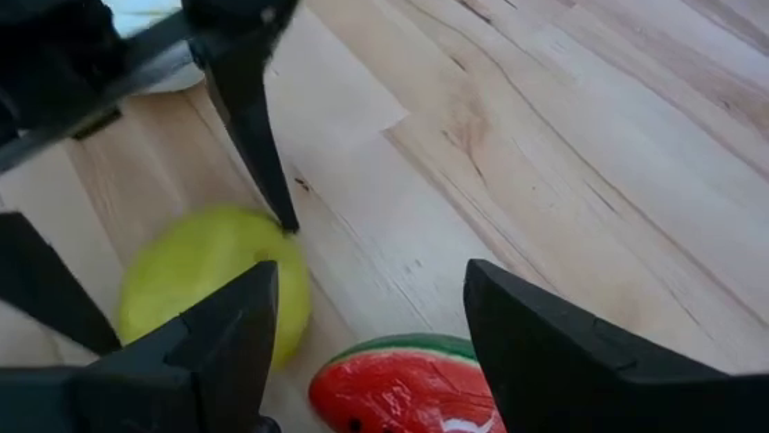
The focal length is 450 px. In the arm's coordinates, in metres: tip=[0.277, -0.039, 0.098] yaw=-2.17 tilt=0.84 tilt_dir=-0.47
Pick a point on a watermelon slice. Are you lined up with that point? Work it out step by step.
Watermelon slice: at (410, 394)
Going straight down, the gripper lands at: (389, 336)
Error right in the picture ≈ 0.007 m
Error up in the picture ≈ -0.021 m
Picture right, in the arm's axes = (cos(yaw), sin(yaw)) = (cos(-2.17), sin(-2.17)) = (-0.564, -0.826)
Picture up, in the arm's axes = (-sin(yaw), cos(yaw)) = (0.826, -0.564)
Move = error right · picture right + error up · picture up = 0.007 · (-0.564, -0.826) + (-0.021) · (0.826, -0.564) = (-0.021, 0.006) m
Target = tip + move = (0.277, -0.039) + (-0.021, 0.006) = (0.256, -0.033) m
Length of the move = √((-0.021)² + 0.006²) = 0.022 m
Lined up (within 0.02 m)? 0.022 ≥ 0.02, so no
